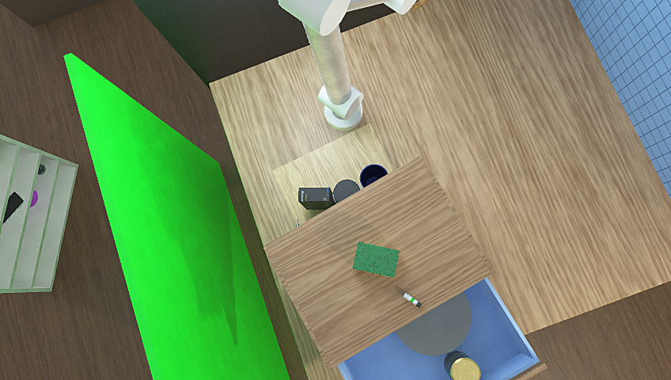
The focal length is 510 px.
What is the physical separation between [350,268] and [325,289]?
2.93 inches

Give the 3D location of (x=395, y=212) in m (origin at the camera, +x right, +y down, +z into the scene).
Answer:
(0.139, 0.052, 1.181)

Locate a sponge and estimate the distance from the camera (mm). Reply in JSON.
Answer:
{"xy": [376, 260], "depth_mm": 1128}

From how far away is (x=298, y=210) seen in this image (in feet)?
4.962

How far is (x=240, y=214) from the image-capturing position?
2.373m

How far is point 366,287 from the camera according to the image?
3.794 ft

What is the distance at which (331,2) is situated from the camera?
857mm

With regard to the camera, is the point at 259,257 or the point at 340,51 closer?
the point at 340,51

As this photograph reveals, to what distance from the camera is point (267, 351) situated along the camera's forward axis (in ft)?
6.642

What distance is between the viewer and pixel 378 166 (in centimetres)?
141.7

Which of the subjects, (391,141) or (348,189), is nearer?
(348,189)

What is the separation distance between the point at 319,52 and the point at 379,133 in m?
0.520

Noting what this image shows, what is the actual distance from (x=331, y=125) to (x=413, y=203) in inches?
18.28

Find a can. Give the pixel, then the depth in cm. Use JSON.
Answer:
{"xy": [461, 366], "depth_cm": 113.3}

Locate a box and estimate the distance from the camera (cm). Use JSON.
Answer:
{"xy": [316, 198], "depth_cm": 134.3}

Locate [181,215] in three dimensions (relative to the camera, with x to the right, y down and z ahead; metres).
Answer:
(-0.489, 0.082, 1.616)

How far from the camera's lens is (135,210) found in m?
1.287

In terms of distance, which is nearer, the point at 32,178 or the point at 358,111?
the point at 358,111

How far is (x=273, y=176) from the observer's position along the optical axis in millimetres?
1538

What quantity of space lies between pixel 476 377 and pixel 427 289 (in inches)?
8.62
